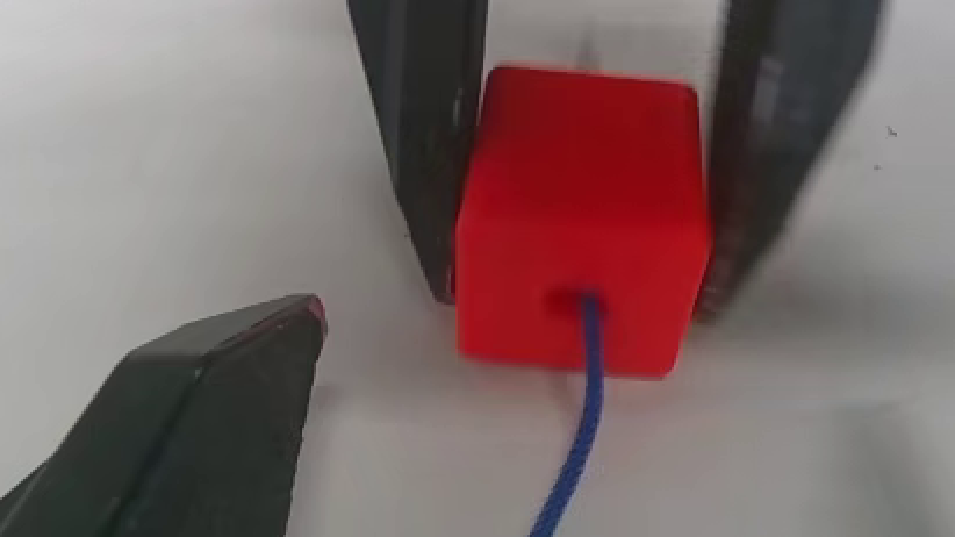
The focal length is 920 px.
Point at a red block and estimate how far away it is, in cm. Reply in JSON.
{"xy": [584, 191], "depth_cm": 10.5}
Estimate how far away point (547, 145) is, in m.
0.110
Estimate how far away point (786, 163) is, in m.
0.102
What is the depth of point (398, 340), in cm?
11.7
